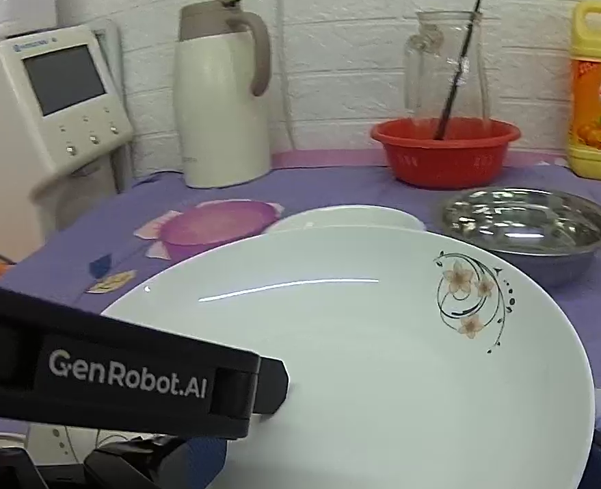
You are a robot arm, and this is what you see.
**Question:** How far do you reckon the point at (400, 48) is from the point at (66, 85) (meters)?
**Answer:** Roughly 0.497 m.

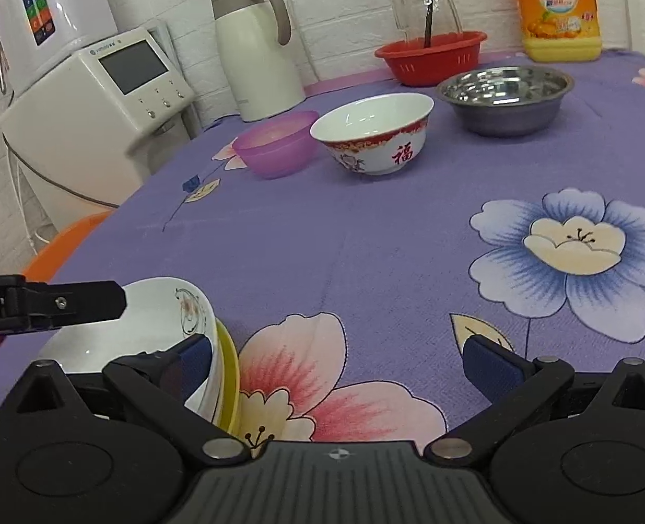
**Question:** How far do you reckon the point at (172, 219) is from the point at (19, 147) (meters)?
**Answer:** Roughly 0.672 m.

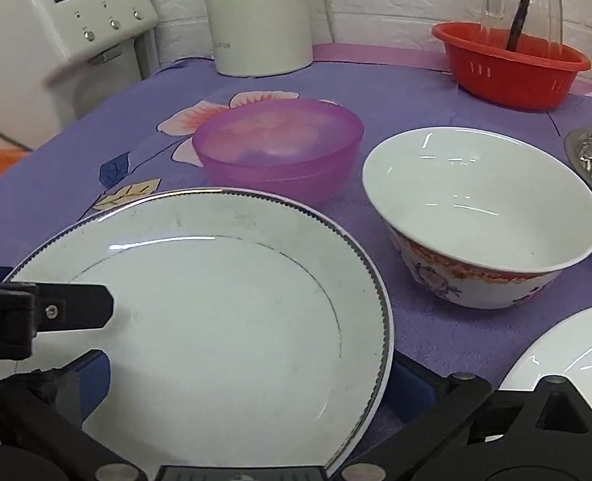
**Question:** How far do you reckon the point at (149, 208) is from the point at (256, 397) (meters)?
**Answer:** Roughly 0.097 m.

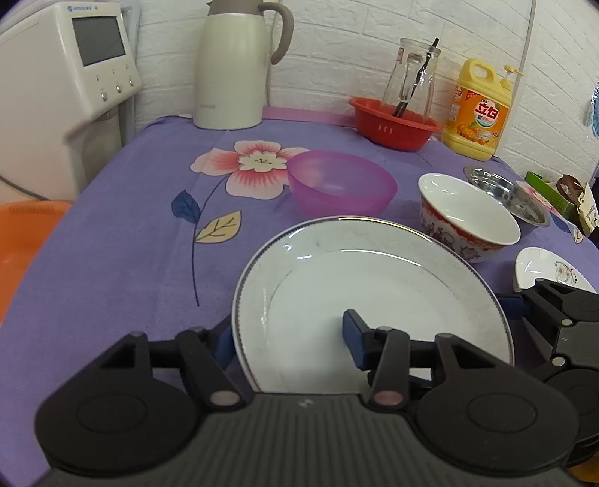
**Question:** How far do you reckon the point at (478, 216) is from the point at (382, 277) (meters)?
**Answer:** Roughly 0.158 m.

